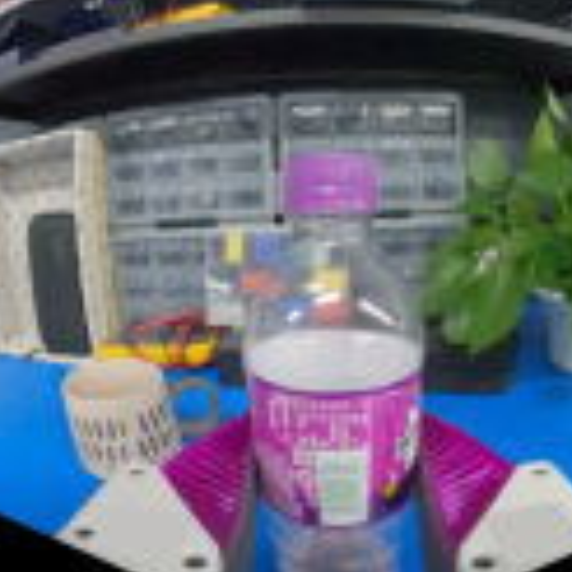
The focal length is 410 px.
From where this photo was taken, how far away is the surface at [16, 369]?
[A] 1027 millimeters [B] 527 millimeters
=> B
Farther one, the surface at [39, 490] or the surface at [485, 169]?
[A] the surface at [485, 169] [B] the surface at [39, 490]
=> A
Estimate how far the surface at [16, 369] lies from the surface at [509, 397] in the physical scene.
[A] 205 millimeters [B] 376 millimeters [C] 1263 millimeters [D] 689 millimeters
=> D
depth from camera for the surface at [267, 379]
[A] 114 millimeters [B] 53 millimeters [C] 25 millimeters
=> A
